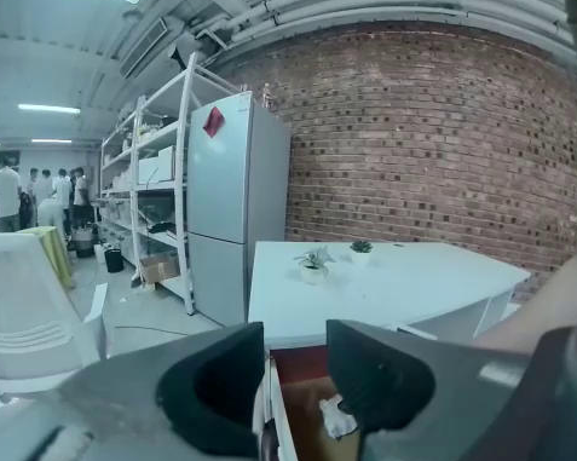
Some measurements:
Can you tell how far the white fridge at <223, 205> is from the camera?
967 mm.
Can you tell how far the surface at <186, 149> is from the camera?
1116 mm.
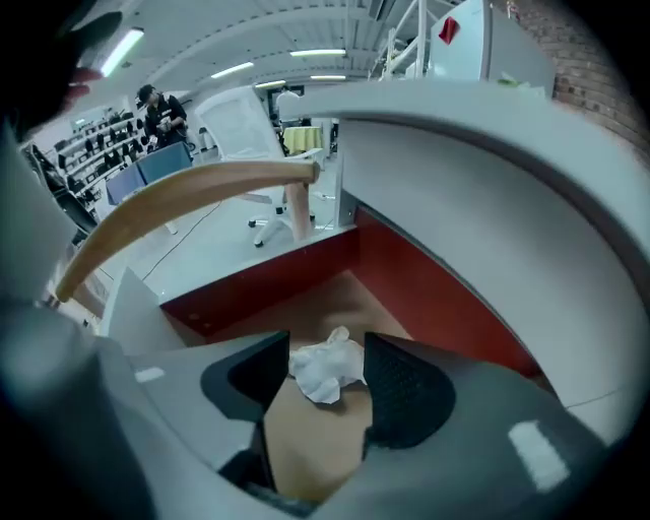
Can you tell how far the open drawer at <253, 284> is from the camera?
177 mm.
Can you tell how far the surface at <273, 233> is from the camera?
1097 mm.
